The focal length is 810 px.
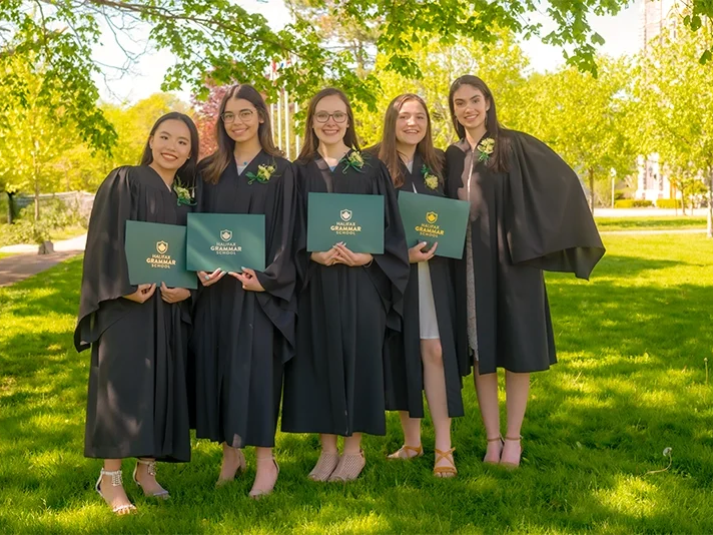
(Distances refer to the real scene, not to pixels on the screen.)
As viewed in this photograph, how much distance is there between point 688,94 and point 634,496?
2243 centimetres

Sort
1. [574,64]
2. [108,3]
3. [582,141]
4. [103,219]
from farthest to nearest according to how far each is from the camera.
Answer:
[582,141], [108,3], [574,64], [103,219]

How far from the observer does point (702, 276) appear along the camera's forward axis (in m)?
15.1

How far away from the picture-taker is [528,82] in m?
32.9

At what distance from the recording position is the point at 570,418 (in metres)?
6.07

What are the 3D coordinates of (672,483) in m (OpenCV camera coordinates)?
(1.80, 1.23, 4.64)

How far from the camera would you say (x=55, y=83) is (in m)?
11.2

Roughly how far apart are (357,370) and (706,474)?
2.19 m

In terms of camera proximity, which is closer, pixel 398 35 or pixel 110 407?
pixel 110 407

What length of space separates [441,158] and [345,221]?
0.92 m

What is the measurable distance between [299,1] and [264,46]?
13.8 ft

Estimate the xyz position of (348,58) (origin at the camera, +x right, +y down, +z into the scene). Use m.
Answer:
(-0.10, -2.65, 10.27)

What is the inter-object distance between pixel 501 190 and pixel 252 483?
2297 mm

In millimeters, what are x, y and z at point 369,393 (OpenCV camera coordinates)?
(72, 730, 4693)

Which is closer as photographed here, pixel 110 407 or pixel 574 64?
pixel 110 407

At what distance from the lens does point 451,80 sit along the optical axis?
27014 millimetres

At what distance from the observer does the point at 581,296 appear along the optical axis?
12847 mm

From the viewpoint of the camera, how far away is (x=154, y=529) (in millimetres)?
4049

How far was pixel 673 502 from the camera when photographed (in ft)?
14.3

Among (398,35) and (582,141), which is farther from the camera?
(582,141)

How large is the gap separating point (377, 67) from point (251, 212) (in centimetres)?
2128

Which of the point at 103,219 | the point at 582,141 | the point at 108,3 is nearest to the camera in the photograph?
the point at 103,219

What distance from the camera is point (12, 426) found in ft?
20.3
